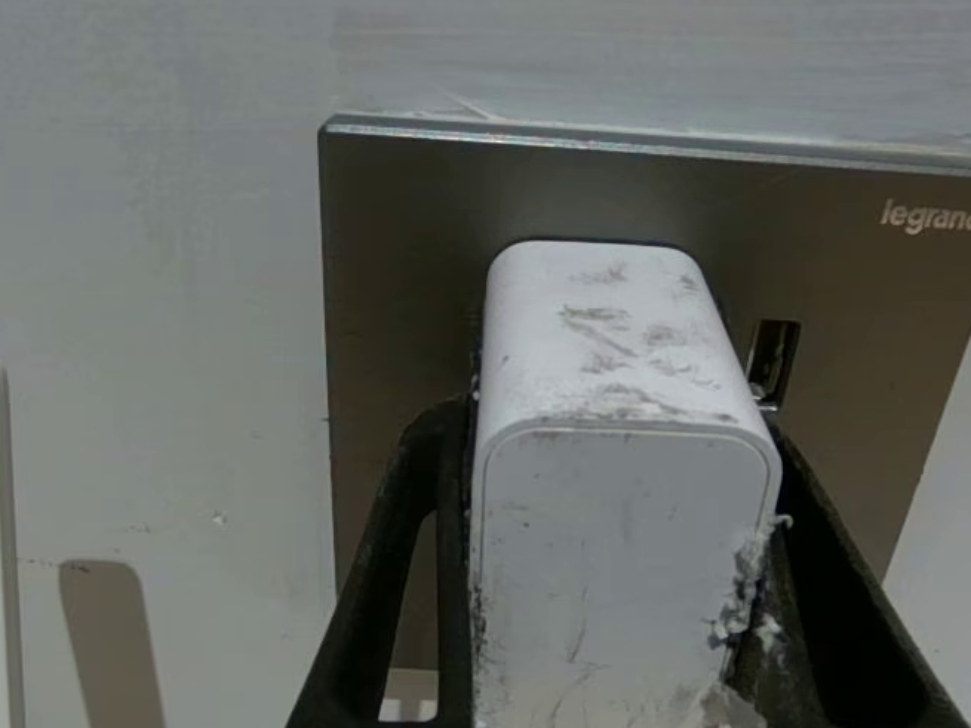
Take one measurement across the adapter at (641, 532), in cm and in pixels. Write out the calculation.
Actual span ~ 2.9 cm
Edges: (469, 524), (768, 539)
Span in pixels = sqrt((768 - 469)**2 + (539 - 524)**2) = 299 px
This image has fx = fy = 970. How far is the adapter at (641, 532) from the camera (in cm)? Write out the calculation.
Depth = focal length * actual span / span in pixels = 970 * 2.9 / 299 = 9.4 cm
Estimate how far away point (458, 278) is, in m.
0.125
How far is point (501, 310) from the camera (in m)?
0.108
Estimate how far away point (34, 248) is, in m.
0.136
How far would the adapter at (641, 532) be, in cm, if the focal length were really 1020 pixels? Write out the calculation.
Depth = focal length * actual span / span in pixels = 1020 * 2.9 / 299 = 9.9 cm
